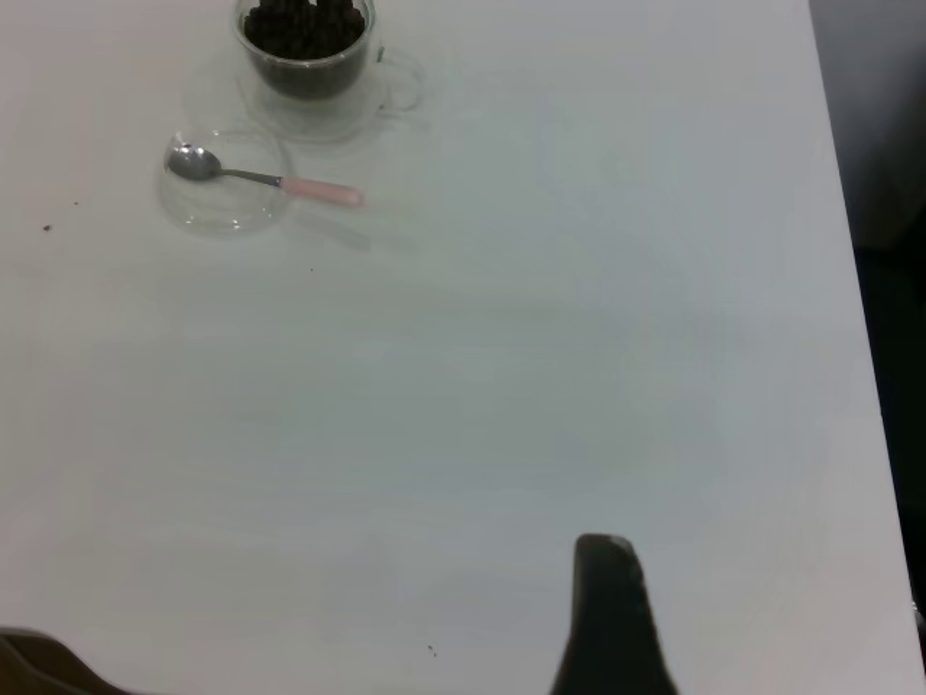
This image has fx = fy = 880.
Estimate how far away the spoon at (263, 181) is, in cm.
56.5
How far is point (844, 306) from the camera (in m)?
0.554
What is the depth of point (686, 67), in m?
0.646
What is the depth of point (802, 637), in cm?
45.6
